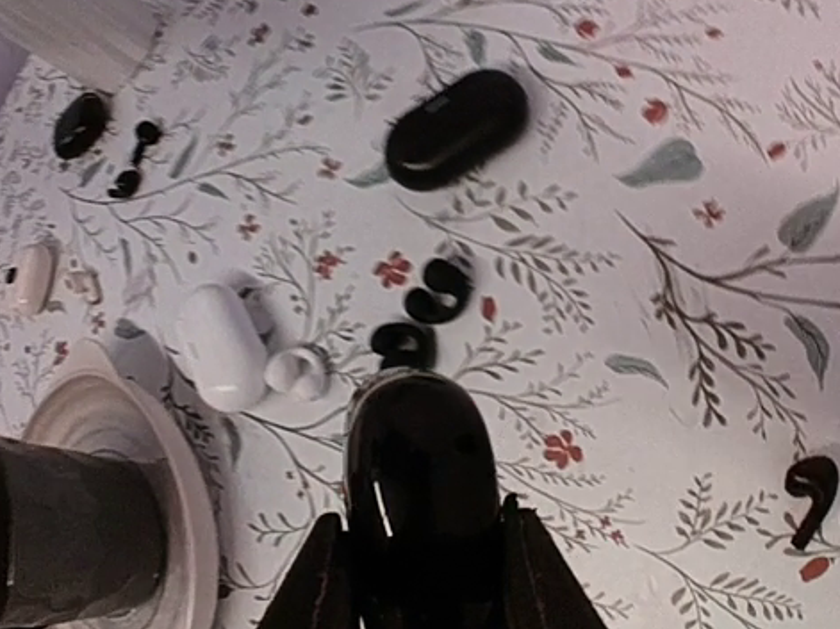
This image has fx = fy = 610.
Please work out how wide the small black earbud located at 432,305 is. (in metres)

It's about 0.020 m across.

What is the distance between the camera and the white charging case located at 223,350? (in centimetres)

25.9 cm from the camera.

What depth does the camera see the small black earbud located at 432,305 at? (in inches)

9.5 in from the camera.

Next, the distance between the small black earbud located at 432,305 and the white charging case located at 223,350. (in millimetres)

~97 mm

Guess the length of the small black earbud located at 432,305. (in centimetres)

around 2.8 cm

